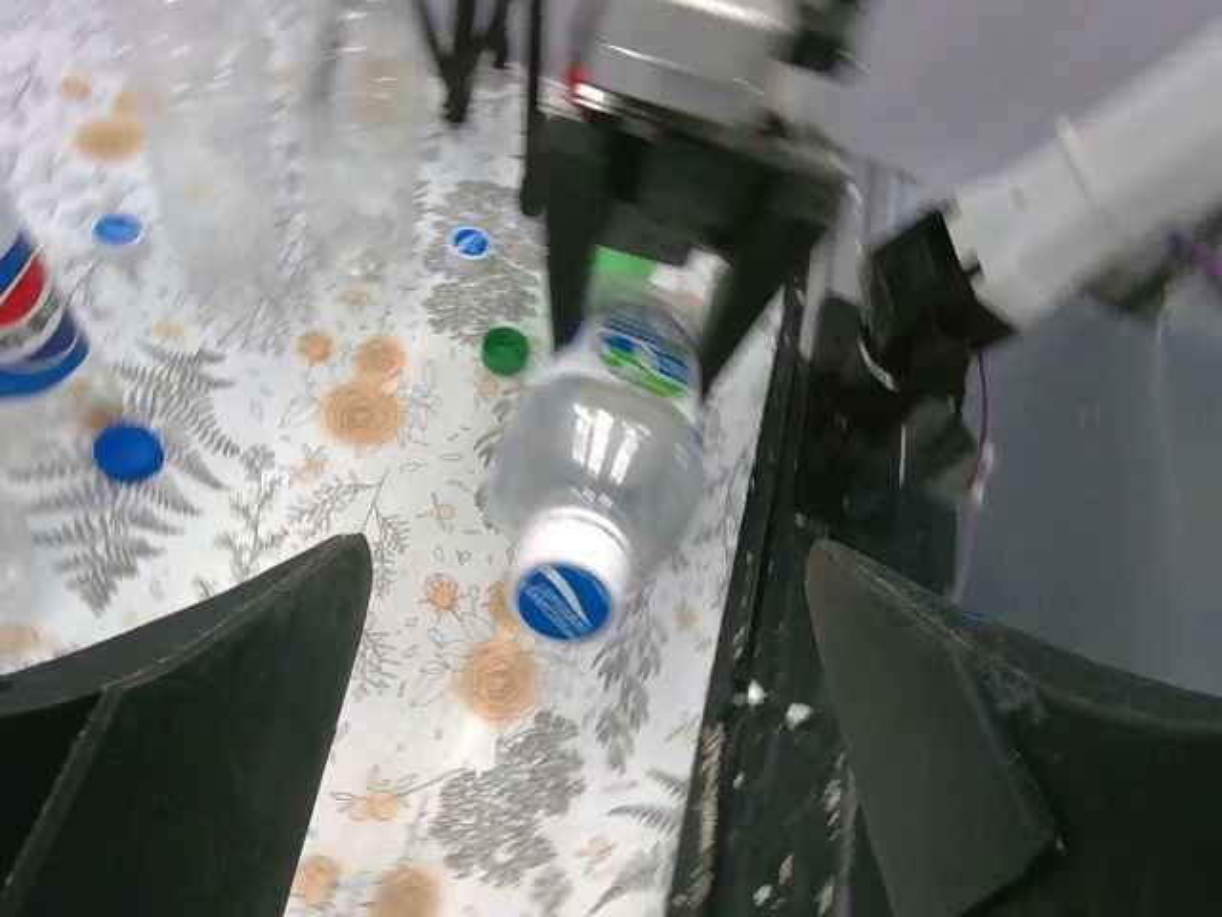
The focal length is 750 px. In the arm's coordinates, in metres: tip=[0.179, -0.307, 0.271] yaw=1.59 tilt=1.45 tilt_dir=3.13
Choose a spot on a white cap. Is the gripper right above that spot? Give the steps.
White cap: pixel (569, 574)
Where the gripper would land: (548, 632)
Gap right in the picture ≈ 0.003 m
Gap up in the picture ≈ 0.011 m
Picture right, in the arm's axes = (cos(yaw), sin(yaw)) = (cos(1.59), sin(1.59)) = (-0.019, 1.000)
Picture up, in the arm's axes = (-sin(yaw), cos(yaw)) = (-1.000, -0.019)
Move = gap right × picture right + gap up × picture up = 0.003 × (-0.019, 1.000) + 0.011 × (-1.000, -0.019) = (-0.011, 0.003) m
New position = tip + move = (0.179, -0.307) + (-0.011, 0.003) = (0.168, -0.304) m
Distance to move = √((-0.011)² + 0.003²) = 0.011 m
Lined up (within 0.02 m)? 0.011 < 0.02, so yes
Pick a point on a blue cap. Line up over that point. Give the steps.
Blue cap: pixel (128, 453)
Where the gripper would land: (548, 632)
Gap right in the picture ≈ -0.189 m
Gap up in the picture ≈ 0.144 m
Picture right, in the arm's axes = (cos(yaw), sin(yaw)) = (cos(1.59), sin(1.59)) = (-0.019, 1.000)
Picture up, in the arm's axes = (-sin(yaw), cos(yaw)) = (-1.000, -0.019)
Move = gap right × picture right + gap up × picture up = -0.189 × (-0.019, 1.000) + 0.144 × (-1.000, -0.019) = (-0.140, -0.192) m
New position = tip + move = (0.179, -0.307) + (-0.140, -0.192) = (0.039, -0.499) m
Distance to move = √((-0.140)² + (-0.192)²) = 0.238 m
Lined up to begin with (within 0.02 m)? 0.238 ≥ 0.02, so no
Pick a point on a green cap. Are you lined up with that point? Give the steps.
Green cap: pixel (506, 348)
Where the gripper would land: (548, 632)
Gap right in the picture ≈ -0.003 m
Gap up in the picture ≈ 0.254 m
Picture right, in the arm's axes = (cos(yaw), sin(yaw)) = (cos(1.59), sin(1.59)) = (-0.019, 1.000)
Picture up, in the arm's axes = (-sin(yaw), cos(yaw)) = (-1.000, -0.019)
Move = gap right × picture right + gap up × picture up = -0.003 × (-0.019, 1.000) + 0.254 × (-1.000, -0.019) = (-0.254, -0.008) m
New position = tip + move = (0.179, -0.307) + (-0.254, -0.008) = (-0.075, -0.315) m
Distance to move = √((-0.254)² + (-0.008)²) = 0.254 m
Lined up (within 0.02 m)? 0.254 ≥ 0.02, so no
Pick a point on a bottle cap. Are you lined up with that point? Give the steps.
Bottle cap: pixel (117, 230)
Where the gripper would land: (548, 632)
Gap right in the picture ≈ -0.239 m
Gap up in the picture ≈ 0.286 m
Picture right, in the arm's axes = (cos(yaw), sin(yaw)) = (cos(1.59), sin(1.59)) = (-0.019, 1.000)
Picture up, in the arm's axes = (-sin(yaw), cos(yaw)) = (-1.000, -0.019)
Move = gap right × picture right + gap up × picture up = -0.239 × (-0.019, 1.000) + 0.286 × (-1.000, -0.019) = (-0.281, -0.244) m
New position = tip + move = (0.179, -0.307) + (-0.281, -0.244) = (-0.102, -0.551) m
Distance to move = √((-0.281)² + (-0.244)²) = 0.372 m
Lined up (within 0.02 m)? 0.372 ≥ 0.02, so no
